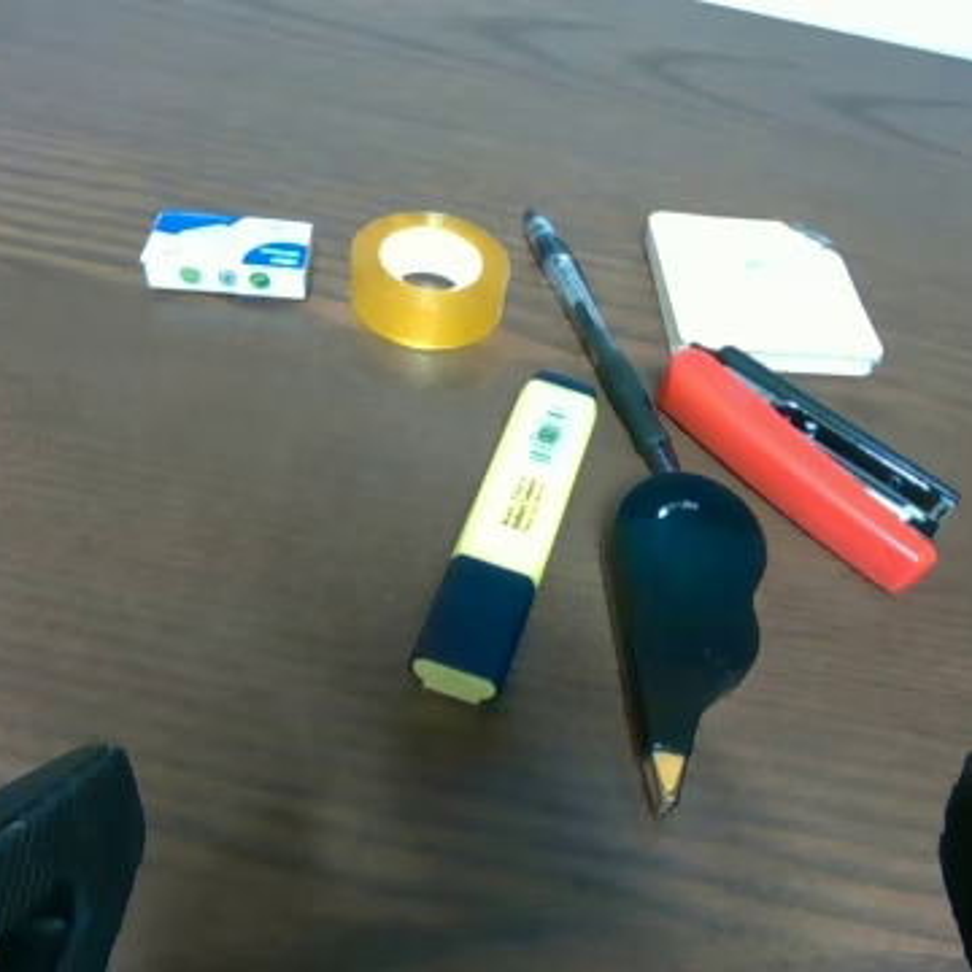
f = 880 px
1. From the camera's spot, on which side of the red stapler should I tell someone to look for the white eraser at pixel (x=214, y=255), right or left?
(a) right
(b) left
b
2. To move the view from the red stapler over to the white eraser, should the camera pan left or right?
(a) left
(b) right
a
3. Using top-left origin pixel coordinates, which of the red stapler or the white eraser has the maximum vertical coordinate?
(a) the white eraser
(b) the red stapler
b
